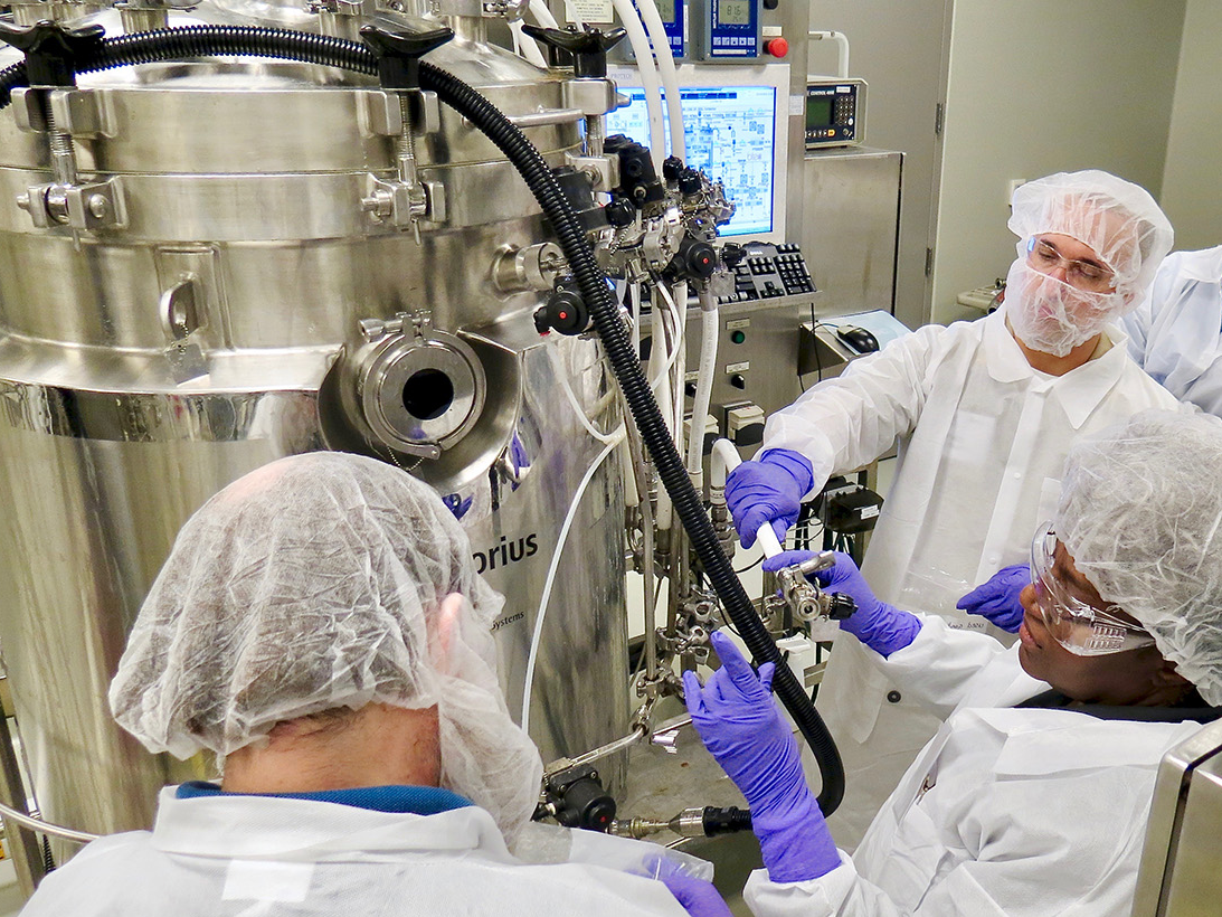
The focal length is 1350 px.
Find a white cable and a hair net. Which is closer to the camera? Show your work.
White cable: at (556, 572), depth ~ 129.4 cm
Hair net: at (324, 624), depth ~ 84.7 cm
Depths: 84.7 < 129.4
Closer to the camera: hair net
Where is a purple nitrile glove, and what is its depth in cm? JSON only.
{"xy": [760, 763], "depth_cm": 117.7}
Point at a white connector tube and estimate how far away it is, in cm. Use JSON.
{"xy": [702, 379], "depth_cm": 139.1}
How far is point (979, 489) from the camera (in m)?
1.680
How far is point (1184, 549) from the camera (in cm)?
104.3
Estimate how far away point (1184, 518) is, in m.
1.047
